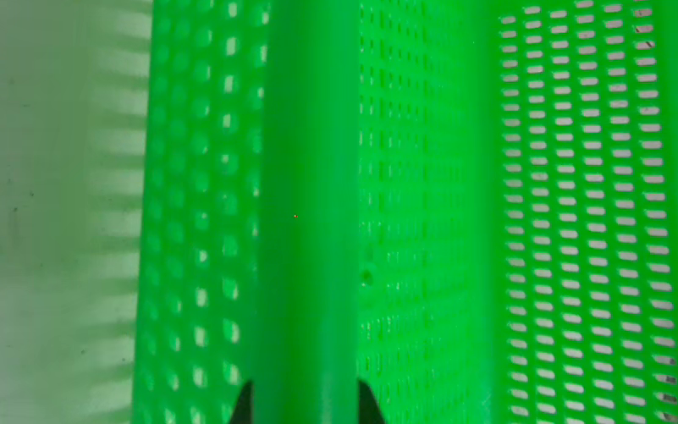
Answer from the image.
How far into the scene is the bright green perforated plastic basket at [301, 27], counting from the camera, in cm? That's 8 cm.
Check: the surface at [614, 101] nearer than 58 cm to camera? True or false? True
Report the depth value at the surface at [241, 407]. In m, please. 0.09 m, roughly.
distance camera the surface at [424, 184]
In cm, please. Looks like 26 cm.
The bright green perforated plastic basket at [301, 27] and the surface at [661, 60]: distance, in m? Looks like 0.24 m.
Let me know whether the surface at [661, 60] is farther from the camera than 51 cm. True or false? False
